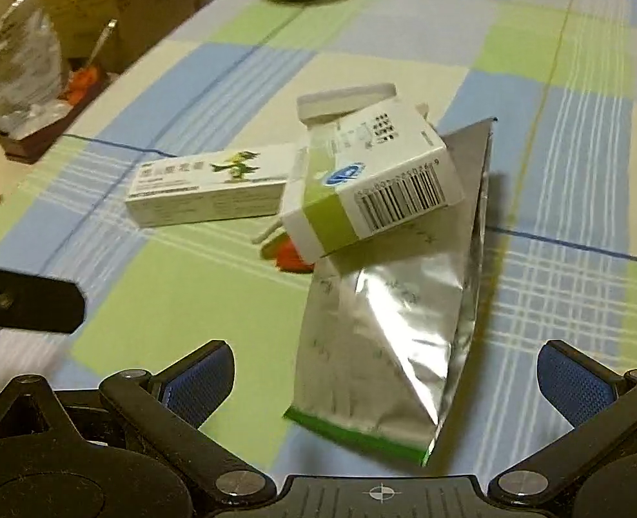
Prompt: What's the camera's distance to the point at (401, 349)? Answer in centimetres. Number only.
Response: 18.5

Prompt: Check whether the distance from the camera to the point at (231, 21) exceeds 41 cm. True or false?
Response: true

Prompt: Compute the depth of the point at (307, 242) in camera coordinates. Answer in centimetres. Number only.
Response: 19.3

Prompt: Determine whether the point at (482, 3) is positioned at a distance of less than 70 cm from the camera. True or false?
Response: true

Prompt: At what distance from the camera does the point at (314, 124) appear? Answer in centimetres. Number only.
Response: 29.2

